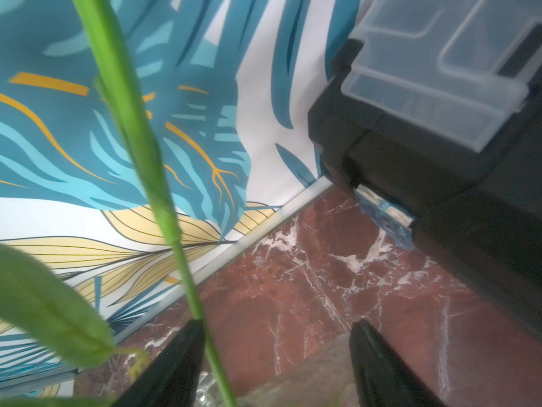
(1) How far is the surface at (474, 185) from where the picture was taken?
Solution: Around 9.5 cm.
(2) Please give distance of the surface at (195, 338) from the surface at (172, 264).
Solution: Approximately 36.6 cm.
(3) I need the depth offset of the surface at (172, 264) relative to the surface at (374, 13), please.
Solution: 28.2 cm, approximately.
